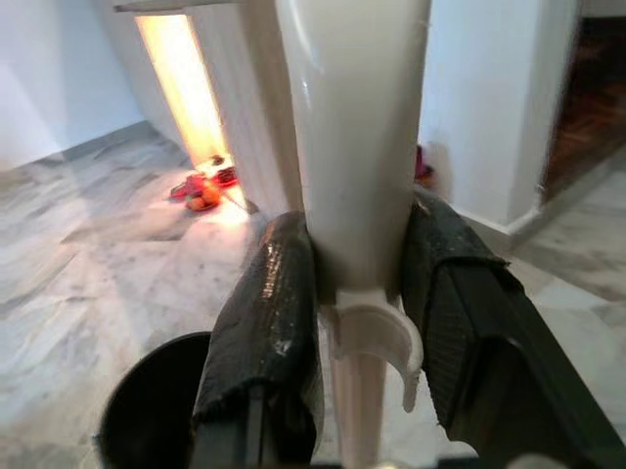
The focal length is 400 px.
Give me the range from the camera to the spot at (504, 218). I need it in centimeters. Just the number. 110.3
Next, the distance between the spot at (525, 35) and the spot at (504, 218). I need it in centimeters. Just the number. 46.5
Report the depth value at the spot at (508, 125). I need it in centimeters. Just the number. 96.7
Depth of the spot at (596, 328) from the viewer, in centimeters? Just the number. 92.6
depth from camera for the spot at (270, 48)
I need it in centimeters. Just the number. 96.4
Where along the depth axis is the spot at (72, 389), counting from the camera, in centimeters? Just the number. 105.2
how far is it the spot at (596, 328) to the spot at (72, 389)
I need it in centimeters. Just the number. 132.2
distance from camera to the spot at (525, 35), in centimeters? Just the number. 86.3
